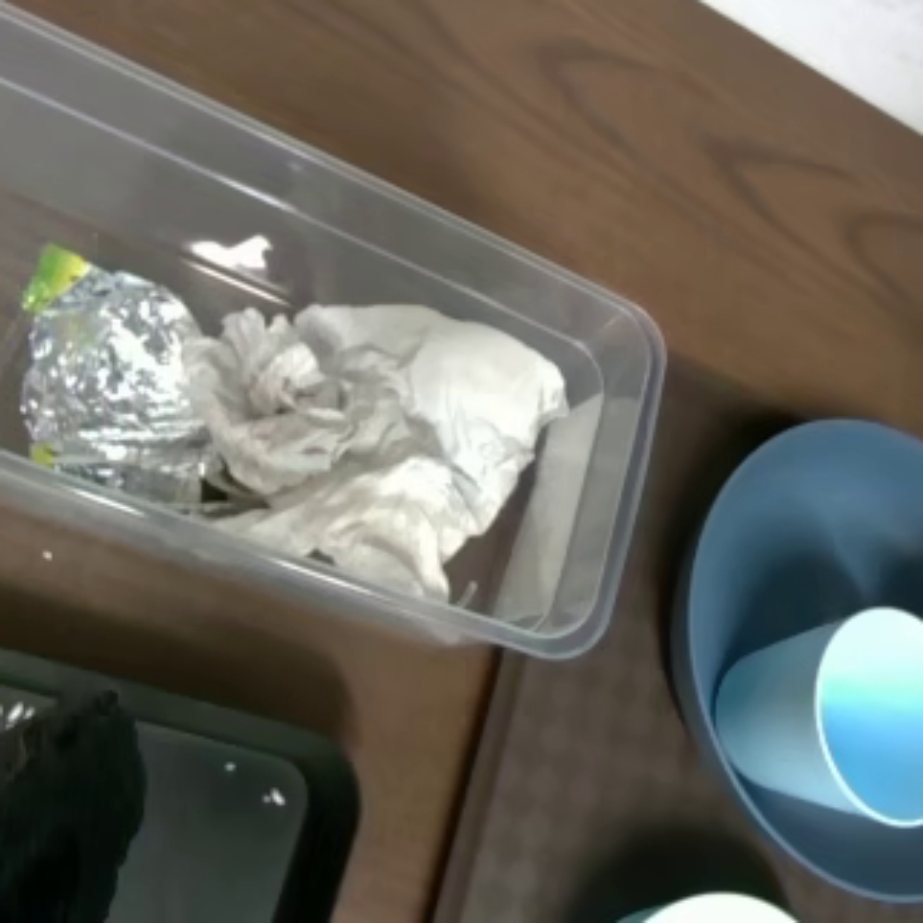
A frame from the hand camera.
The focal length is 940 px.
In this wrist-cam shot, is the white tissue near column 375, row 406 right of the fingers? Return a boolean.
false

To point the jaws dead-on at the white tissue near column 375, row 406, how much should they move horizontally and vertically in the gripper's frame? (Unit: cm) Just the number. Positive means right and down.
(-7.2, 8.4)

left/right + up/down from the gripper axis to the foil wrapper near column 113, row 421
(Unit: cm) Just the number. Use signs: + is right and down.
(-15.8, 7.6)

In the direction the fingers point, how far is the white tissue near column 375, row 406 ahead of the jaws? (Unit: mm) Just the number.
247

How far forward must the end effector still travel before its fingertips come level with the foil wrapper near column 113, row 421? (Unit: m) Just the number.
0.219

